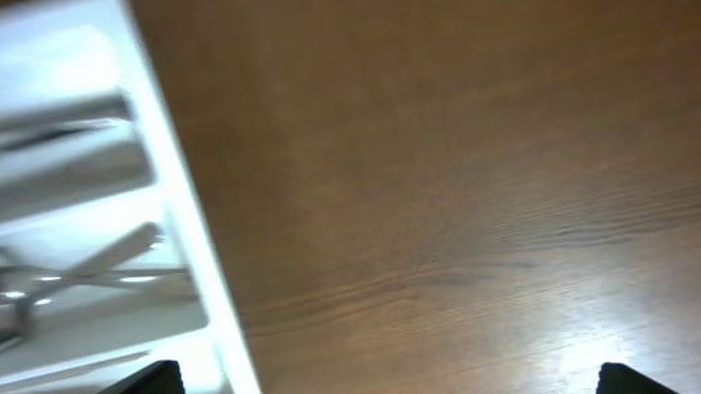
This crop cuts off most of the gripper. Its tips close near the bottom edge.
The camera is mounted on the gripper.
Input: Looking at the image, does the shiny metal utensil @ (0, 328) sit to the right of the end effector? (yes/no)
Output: no
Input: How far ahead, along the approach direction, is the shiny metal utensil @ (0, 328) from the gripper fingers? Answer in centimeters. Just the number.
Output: 19.6
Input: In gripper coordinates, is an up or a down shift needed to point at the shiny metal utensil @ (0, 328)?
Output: down
